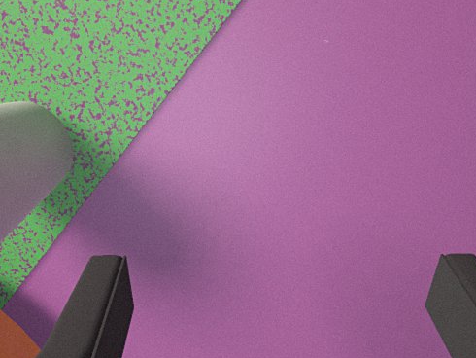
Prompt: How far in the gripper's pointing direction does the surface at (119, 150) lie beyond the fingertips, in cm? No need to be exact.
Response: Roughly 12cm

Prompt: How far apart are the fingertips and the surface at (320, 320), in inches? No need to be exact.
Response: Roughly 6in

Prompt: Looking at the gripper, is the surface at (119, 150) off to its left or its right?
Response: Left

